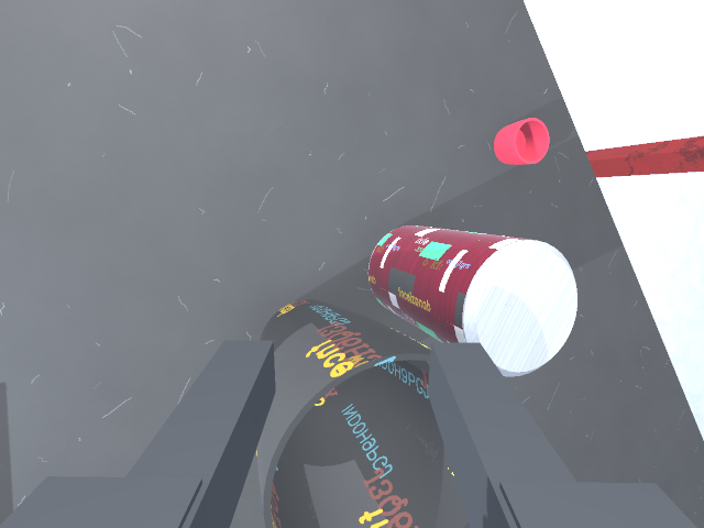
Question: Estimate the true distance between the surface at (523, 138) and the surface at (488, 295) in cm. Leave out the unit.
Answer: 19.0

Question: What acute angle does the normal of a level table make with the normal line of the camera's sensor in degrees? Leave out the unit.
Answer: 21

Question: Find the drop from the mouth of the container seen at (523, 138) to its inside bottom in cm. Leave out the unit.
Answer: 2.0

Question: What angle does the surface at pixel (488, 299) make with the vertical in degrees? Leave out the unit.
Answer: 90

